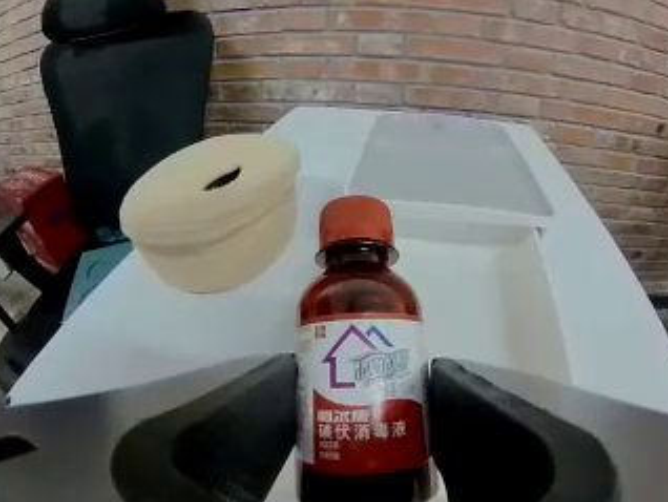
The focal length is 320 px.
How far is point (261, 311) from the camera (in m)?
0.28
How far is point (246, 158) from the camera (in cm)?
36.4
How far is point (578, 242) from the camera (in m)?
0.36
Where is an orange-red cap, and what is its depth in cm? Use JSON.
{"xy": [353, 217], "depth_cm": 11.2}
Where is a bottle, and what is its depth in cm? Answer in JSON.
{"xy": [364, 456], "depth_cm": 7.7}
